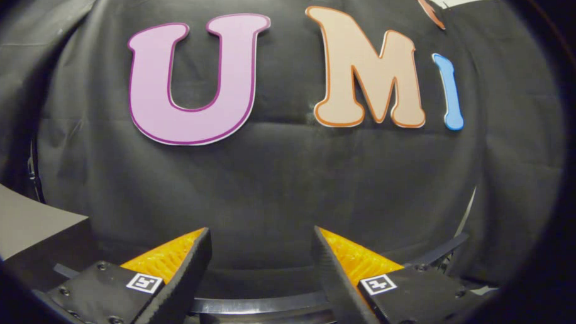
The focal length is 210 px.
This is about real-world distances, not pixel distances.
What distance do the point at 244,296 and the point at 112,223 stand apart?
1.217ft

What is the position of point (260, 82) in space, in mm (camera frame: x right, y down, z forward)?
(-47, -164, 344)

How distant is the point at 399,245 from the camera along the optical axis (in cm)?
47.4

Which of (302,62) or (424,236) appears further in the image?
(424,236)

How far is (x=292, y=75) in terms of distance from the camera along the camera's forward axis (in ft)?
1.157

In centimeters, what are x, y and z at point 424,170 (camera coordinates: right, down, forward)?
(35.7, 2.9, 45.4)

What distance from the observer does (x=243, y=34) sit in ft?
1.041

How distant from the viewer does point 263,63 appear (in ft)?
1.113

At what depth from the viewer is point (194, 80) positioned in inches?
12.87

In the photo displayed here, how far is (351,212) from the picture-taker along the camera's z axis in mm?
419

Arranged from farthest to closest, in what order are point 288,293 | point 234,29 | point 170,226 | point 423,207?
1. point 423,207
2. point 288,293
3. point 170,226
4. point 234,29

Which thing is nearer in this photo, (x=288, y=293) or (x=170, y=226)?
(x=170, y=226)

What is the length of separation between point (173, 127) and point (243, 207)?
0.713ft

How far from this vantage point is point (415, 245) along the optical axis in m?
0.495

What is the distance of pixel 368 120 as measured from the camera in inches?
15.43

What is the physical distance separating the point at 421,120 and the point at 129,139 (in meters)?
0.662

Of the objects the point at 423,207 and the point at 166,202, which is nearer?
the point at 166,202

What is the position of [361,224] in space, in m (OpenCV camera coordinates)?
(0.171, 0.165, 0.431)

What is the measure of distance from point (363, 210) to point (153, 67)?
560 millimetres

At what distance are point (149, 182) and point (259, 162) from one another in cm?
22.6

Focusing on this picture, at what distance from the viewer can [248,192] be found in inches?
14.65

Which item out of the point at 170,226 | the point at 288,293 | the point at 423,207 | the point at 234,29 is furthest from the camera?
the point at 423,207

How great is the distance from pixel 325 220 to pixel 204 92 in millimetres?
374
